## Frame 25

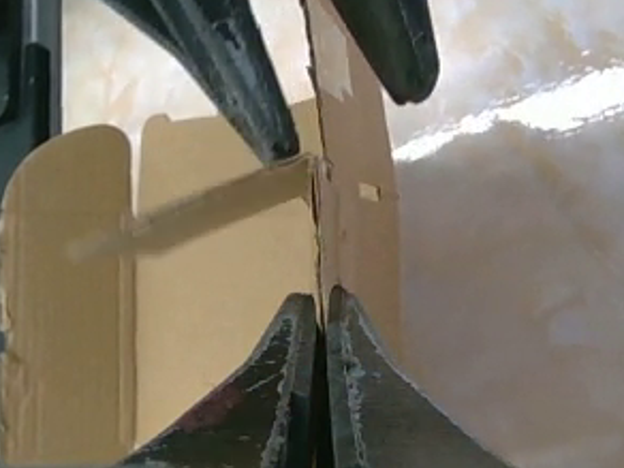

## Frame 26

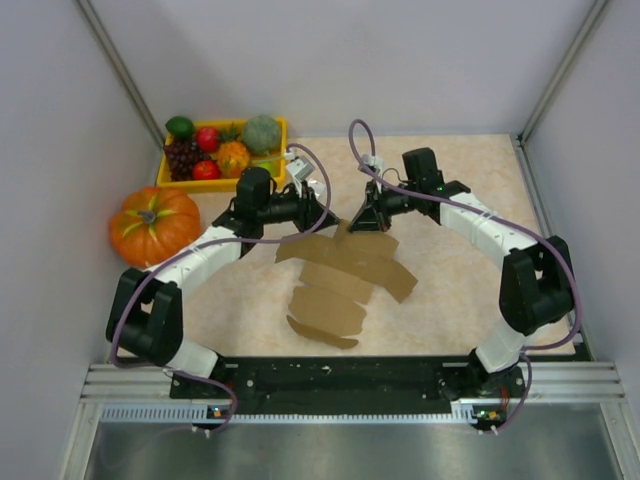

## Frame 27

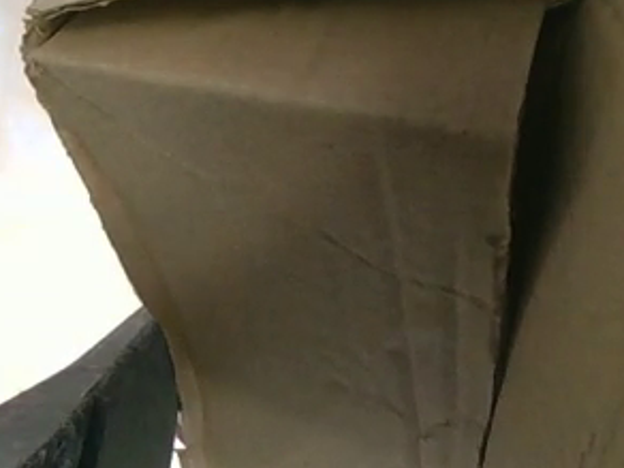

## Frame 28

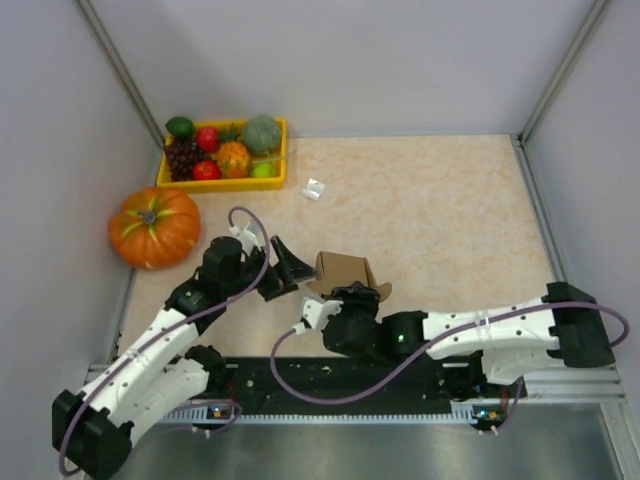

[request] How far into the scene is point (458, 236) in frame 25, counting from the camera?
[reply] 33.5 cm
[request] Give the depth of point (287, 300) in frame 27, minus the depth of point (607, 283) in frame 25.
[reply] -19.6 cm
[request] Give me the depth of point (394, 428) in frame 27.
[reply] 11.8 cm
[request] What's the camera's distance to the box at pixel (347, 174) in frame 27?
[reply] 8.6 cm
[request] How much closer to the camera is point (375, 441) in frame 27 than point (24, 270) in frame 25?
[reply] 20.4 cm
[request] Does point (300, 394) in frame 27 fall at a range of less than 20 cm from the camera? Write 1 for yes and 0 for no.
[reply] 1
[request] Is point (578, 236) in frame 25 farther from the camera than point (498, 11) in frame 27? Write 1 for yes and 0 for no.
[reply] 1
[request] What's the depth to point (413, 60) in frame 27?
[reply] 8.1 cm
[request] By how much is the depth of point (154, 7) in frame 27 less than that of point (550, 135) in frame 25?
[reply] 23.4 cm
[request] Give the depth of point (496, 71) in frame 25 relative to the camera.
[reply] 34.5 cm
